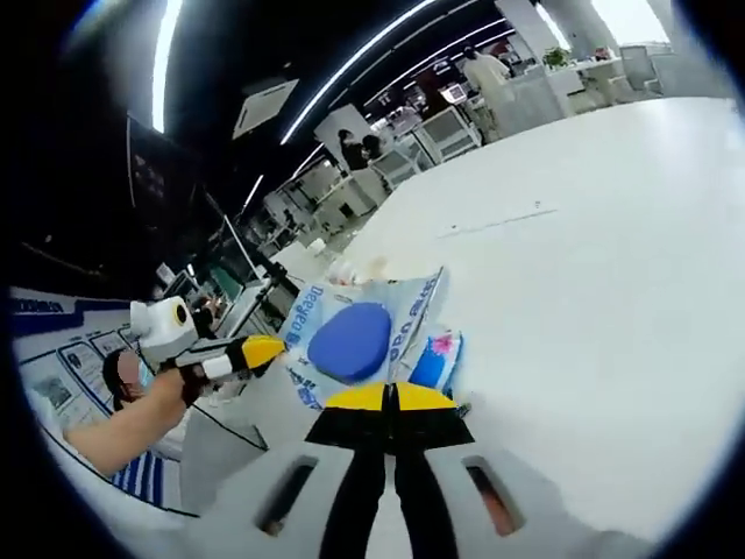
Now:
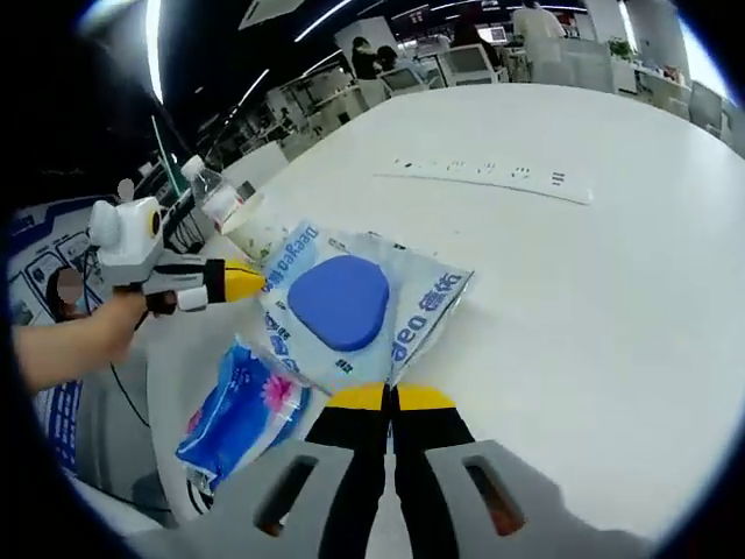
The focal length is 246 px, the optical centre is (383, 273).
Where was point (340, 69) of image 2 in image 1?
[326, 162]
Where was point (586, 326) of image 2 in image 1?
[566, 256]
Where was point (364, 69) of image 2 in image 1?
[355, 160]
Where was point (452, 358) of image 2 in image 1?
[519, 290]
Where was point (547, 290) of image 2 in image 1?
[545, 252]
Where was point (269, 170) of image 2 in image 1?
[297, 269]
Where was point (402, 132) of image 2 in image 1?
[431, 209]
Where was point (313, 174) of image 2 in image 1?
[376, 252]
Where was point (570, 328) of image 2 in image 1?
[560, 259]
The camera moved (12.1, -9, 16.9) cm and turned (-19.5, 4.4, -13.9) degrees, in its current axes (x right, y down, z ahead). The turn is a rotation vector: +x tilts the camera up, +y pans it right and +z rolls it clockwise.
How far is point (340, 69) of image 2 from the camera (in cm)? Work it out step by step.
In image 1: (326, 162)
Lens distortion: too large to triangulate
Estimated depth ~ 382.5 cm
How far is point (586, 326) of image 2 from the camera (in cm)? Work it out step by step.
In image 1: (566, 256)
Lens distortion: too large to triangulate
Estimated depth ~ 10.9 cm
